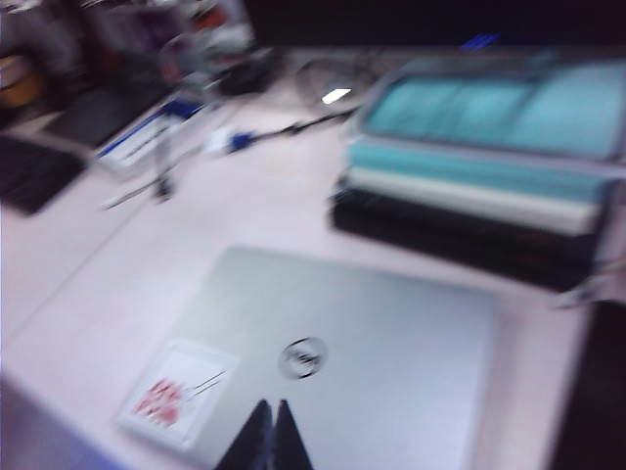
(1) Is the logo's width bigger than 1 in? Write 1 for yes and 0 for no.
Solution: 1
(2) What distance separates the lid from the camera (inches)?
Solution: 16.7
